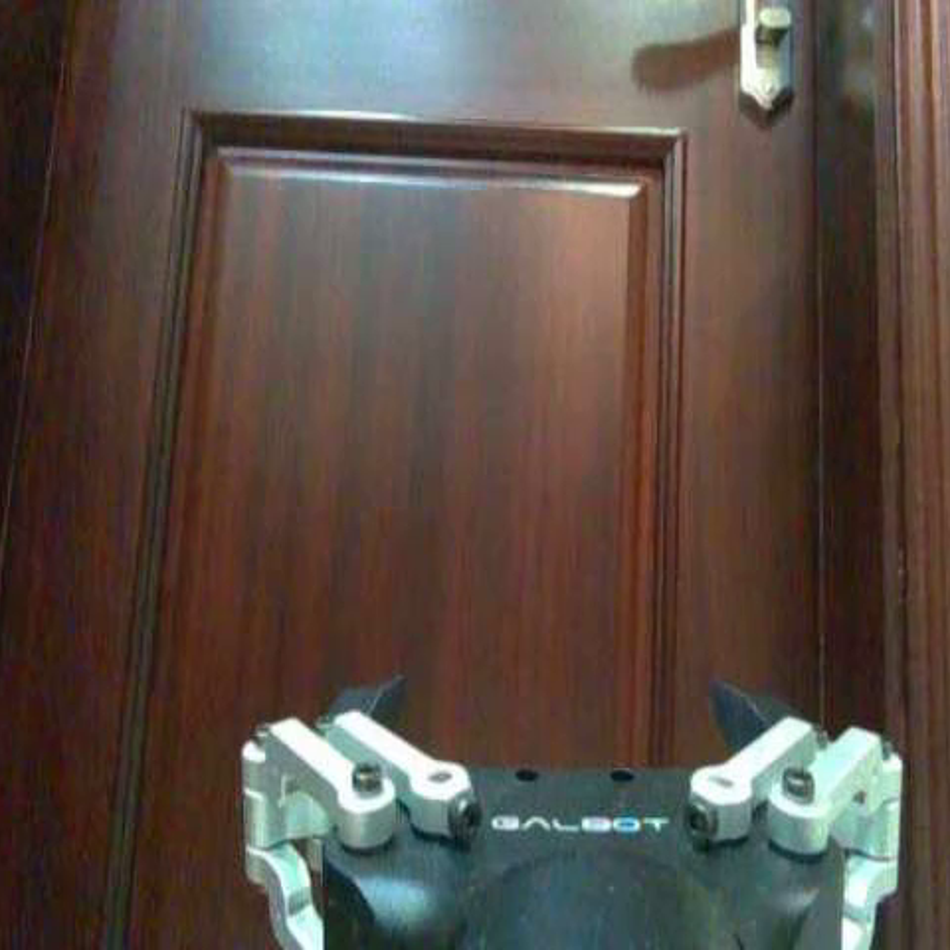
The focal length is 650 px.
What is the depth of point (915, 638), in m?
0.403
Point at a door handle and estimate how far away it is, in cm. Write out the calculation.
Location: (766, 80)
Opposite edges: (741, 57), (792, 57)
Apparent size = 792 - 741 = 51 px
Actual size ≈ 4.3 cm
Depth = focal length · actual size / apparent size = 650 · 4.3 / 51 = 54.8 cm
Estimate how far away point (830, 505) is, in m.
0.499
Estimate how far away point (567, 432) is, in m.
0.535
